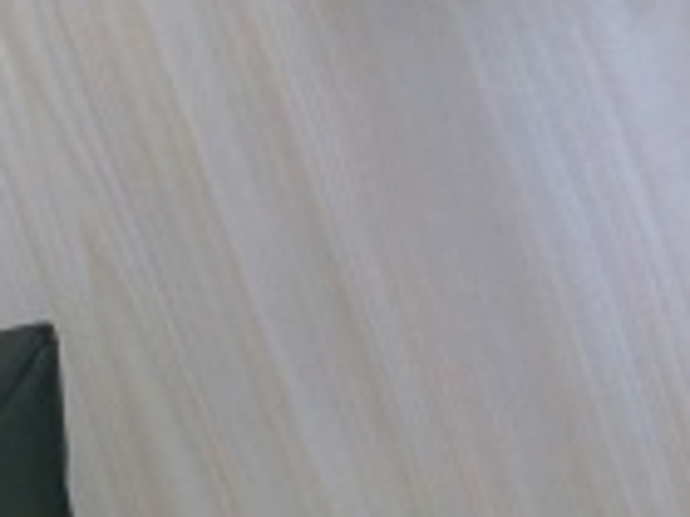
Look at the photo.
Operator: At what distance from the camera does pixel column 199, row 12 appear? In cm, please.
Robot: 30.4 cm
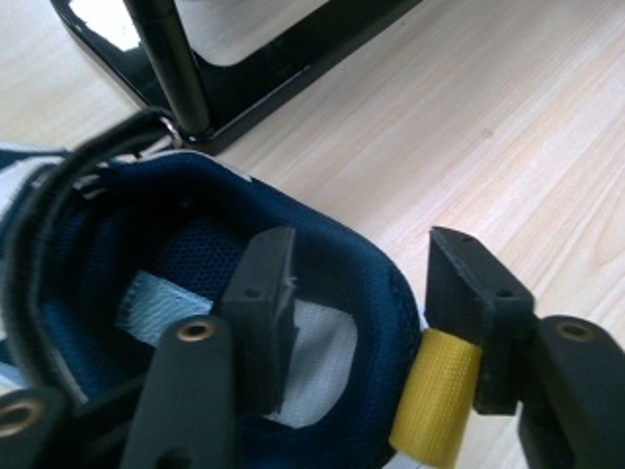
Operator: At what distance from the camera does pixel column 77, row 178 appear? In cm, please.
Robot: 14.9 cm
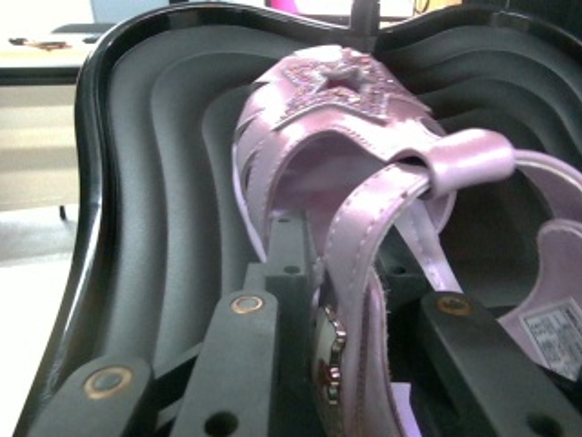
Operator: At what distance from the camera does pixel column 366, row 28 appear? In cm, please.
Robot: 21.0 cm
